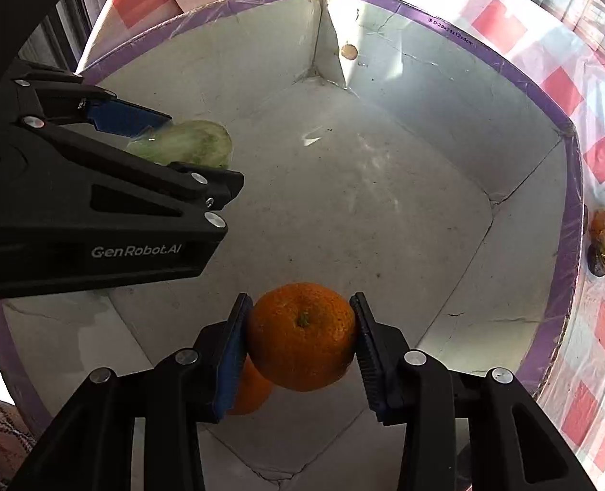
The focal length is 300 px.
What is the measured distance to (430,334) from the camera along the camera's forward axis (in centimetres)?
18.1

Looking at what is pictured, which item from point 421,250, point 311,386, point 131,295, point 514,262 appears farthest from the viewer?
point 421,250

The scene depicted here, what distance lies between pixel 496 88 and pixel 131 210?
0.800ft

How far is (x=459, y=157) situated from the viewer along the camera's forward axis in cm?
23.5

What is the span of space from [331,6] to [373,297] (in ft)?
0.820

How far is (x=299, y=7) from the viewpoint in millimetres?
192

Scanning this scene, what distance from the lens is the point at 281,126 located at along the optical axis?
251mm

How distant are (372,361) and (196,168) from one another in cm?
9.3

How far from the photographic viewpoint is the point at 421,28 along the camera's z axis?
0.580 feet

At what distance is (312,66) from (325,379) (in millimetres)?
293

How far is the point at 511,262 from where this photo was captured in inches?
5.66

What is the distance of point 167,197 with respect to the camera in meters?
0.076

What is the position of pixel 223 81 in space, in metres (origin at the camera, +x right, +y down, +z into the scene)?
(-0.065, -0.134, 0.209)

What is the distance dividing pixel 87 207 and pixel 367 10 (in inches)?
10.27

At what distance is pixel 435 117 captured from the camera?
227 mm

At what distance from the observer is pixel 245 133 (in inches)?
9.65

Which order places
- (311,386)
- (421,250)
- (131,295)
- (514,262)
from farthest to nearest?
(421,250), (131,295), (514,262), (311,386)

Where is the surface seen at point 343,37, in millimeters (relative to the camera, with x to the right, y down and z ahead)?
(39, -196, 227)

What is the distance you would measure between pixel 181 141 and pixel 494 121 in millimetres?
226

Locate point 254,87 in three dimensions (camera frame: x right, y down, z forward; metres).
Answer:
(-0.044, -0.143, 0.239)

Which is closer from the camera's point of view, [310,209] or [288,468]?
[288,468]

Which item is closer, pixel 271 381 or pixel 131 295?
pixel 271 381

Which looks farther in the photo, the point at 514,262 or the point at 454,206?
the point at 454,206
